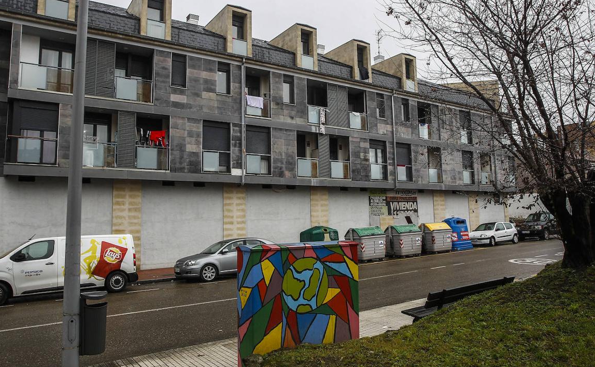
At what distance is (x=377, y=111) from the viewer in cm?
2556

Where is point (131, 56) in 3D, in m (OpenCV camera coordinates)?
(-7.44, -5.69, 18.87)

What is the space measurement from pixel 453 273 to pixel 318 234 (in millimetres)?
6663

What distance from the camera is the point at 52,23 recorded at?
1603cm

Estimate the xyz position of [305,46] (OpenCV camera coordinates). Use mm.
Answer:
(451, -7797, 24189)

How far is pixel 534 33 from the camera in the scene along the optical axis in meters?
7.10

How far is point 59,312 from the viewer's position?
32.0 feet

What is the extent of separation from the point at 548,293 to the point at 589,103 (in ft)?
10.0

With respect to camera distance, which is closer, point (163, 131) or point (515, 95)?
point (515, 95)

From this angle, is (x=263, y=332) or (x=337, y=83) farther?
(x=337, y=83)

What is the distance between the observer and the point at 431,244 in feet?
74.8

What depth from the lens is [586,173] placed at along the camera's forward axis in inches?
307

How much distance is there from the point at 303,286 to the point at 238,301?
89cm

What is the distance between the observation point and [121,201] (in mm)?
17245

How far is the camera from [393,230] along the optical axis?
71.1 ft

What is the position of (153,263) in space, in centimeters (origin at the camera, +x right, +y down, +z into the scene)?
(-606, 333, 1767)

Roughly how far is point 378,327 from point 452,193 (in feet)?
76.5

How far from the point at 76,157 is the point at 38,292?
774 centimetres

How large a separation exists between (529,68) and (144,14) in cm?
1648

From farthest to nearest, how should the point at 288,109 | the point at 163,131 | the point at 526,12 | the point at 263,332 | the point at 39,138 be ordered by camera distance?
1. the point at 288,109
2. the point at 163,131
3. the point at 39,138
4. the point at 526,12
5. the point at 263,332

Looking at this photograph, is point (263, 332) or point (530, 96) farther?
point (530, 96)

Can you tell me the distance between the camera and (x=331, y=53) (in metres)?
28.3

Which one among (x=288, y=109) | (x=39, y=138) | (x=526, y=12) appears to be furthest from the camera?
(x=288, y=109)
